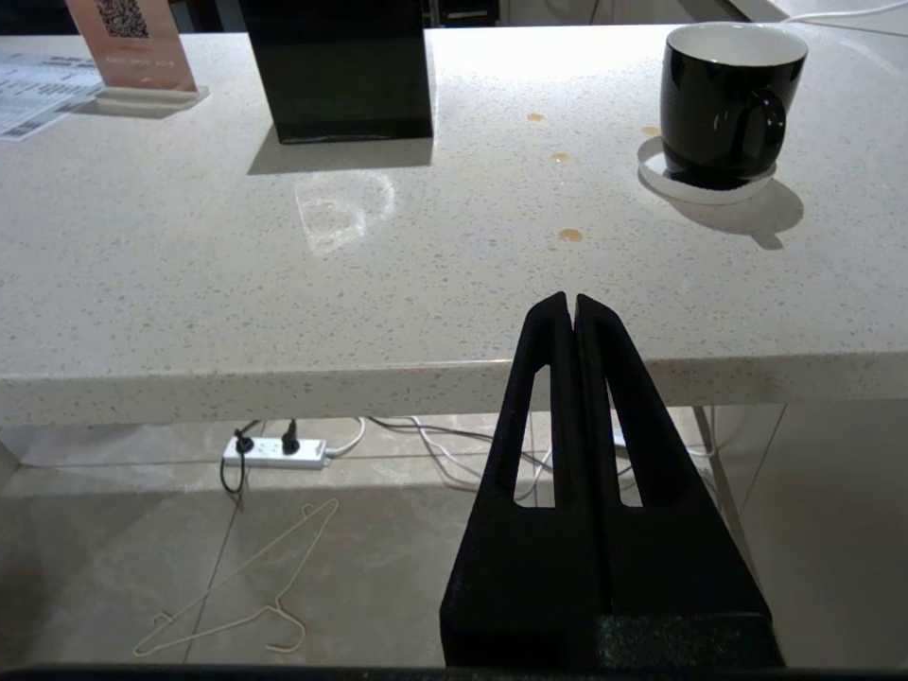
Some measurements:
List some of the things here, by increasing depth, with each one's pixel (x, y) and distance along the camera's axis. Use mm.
- black mug: [728, 90], 398 mm
- white coaster: [653, 167], 479 mm
- black box: [337, 70], 489 mm
- white power strip: [268, 452], 1326 mm

